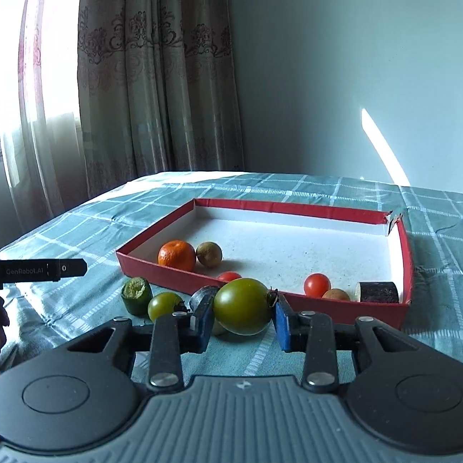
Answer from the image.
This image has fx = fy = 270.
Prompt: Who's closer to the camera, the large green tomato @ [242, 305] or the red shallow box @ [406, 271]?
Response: The large green tomato, it seems.

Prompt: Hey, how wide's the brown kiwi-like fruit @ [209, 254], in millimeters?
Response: That'd be about 30 mm.

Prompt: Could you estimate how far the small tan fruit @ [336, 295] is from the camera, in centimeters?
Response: Around 22 cm.

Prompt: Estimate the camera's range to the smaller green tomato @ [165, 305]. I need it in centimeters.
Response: The depth is 22 cm.

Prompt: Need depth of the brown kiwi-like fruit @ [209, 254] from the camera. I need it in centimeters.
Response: The brown kiwi-like fruit @ [209, 254] sits about 30 cm away.

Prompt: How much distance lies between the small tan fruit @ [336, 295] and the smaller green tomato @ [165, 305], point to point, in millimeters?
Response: About 147 mm.

